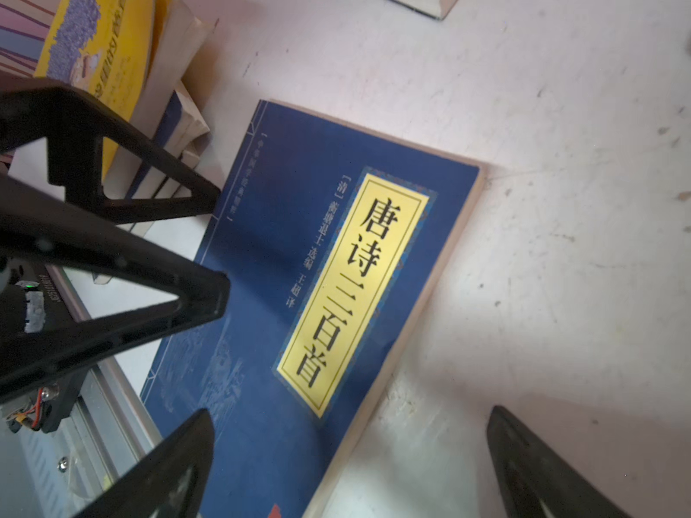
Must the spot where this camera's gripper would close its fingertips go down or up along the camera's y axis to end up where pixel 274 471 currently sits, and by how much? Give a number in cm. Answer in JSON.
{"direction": "down", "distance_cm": 4.3}

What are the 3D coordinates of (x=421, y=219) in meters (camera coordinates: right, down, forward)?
(0.031, -0.015, 0.120)

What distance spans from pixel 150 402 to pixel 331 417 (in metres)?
0.134

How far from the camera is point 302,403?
0.136 meters

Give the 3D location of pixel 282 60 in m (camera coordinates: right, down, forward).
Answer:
(-0.037, -0.110, 0.172)

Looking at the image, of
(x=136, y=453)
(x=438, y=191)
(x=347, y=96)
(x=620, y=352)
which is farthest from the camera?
(x=136, y=453)

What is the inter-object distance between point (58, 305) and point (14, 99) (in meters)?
0.211

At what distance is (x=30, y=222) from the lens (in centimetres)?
7.0

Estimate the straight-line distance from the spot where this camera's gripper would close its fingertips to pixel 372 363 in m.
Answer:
0.030

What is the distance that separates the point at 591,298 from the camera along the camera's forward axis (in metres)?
0.093

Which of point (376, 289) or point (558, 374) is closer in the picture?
point (558, 374)

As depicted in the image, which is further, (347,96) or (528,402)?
(347,96)

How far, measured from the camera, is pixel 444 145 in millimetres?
121

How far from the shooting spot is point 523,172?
0.106 metres

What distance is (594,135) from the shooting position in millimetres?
97

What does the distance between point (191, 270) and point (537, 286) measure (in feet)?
0.393

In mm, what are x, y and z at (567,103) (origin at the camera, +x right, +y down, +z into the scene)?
(80, -52, 102)

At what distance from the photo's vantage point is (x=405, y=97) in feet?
0.433

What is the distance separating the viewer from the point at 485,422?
0.336 feet

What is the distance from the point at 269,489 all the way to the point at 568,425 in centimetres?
12.8

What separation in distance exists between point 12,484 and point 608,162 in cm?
46.8

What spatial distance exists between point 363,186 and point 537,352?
0.302 feet

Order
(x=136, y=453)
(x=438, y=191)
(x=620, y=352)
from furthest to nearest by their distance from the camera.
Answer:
(x=136, y=453) → (x=438, y=191) → (x=620, y=352)

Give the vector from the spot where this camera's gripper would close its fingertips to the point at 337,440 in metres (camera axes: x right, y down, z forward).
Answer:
(-0.007, 0.023, 0.030)

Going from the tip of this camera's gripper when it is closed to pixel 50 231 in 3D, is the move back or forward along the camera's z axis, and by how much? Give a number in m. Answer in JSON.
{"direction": "back", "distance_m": 0.023}

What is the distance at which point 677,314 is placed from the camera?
0.271ft

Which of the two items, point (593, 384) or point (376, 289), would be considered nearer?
point (593, 384)
